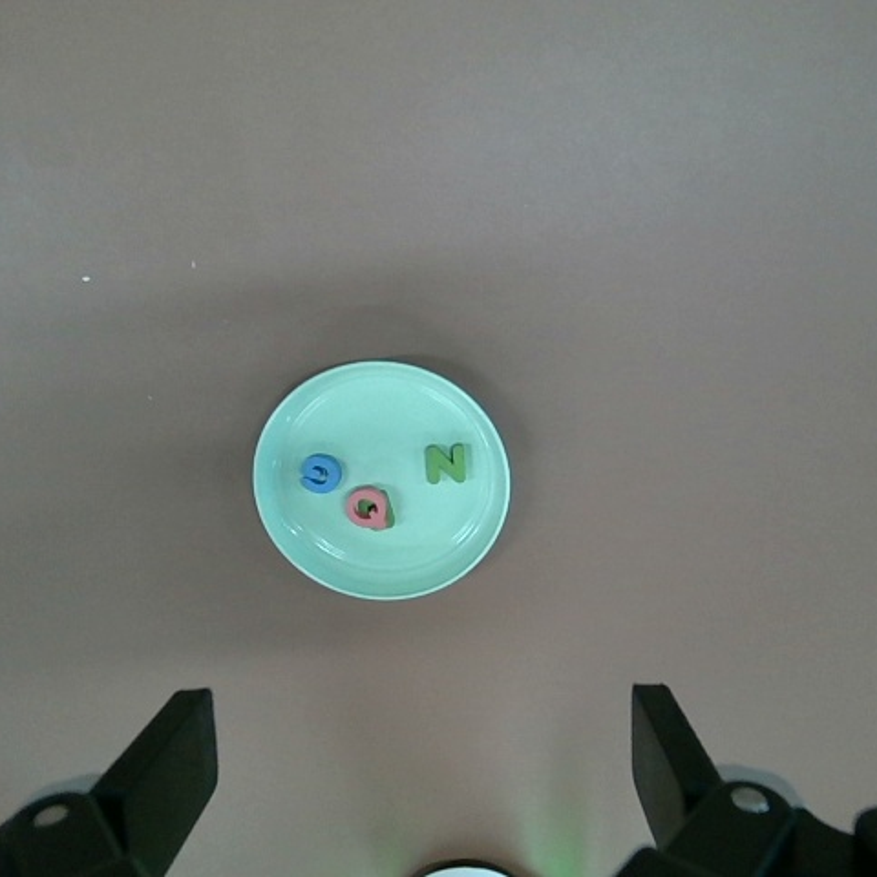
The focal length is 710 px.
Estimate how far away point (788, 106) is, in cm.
48.5
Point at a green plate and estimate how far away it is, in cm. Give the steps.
Position in the image: (386, 419)
Edges: (254, 480), (508, 480)
Size in the image = 508 - 254 = 254 px
Actual size ≈ 19.7 cm
Distance = focal length * actual size / size in the image = 710 * 19.7 / 254 = 55.1 cm
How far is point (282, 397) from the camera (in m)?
0.55
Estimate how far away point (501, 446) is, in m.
0.54
